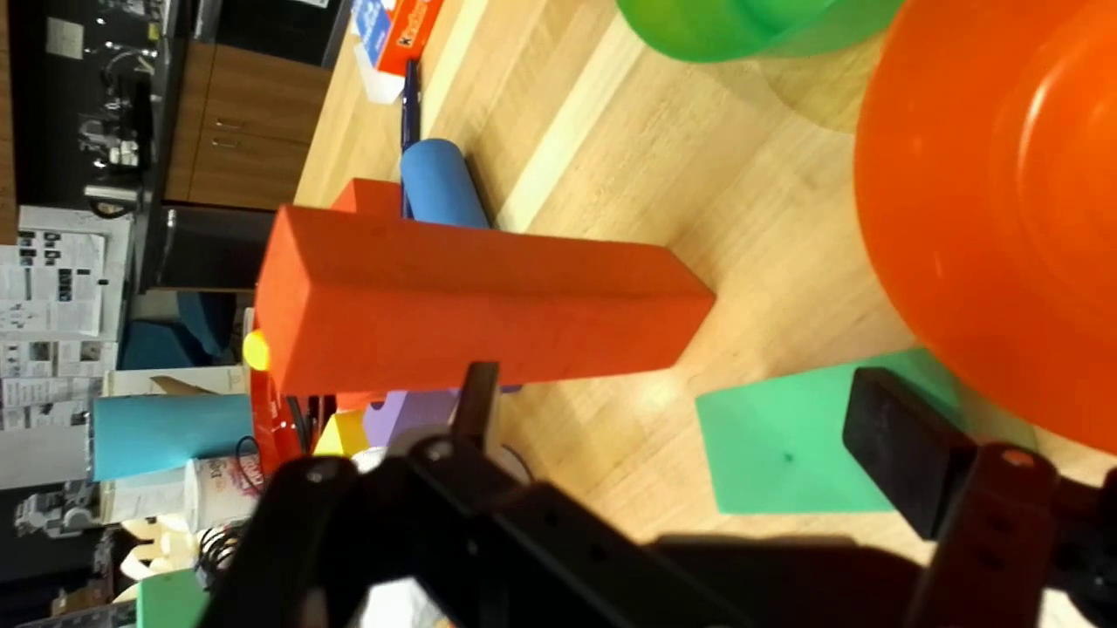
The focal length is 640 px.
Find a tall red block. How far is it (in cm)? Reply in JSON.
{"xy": [489, 306], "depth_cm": 17.3}
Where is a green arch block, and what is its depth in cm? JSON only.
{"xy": [777, 444], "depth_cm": 19.2}
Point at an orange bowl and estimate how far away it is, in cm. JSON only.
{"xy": [986, 201], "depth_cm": 16.5}
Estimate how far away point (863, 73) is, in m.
0.195
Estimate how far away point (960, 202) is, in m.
0.167
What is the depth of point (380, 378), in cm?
17.2
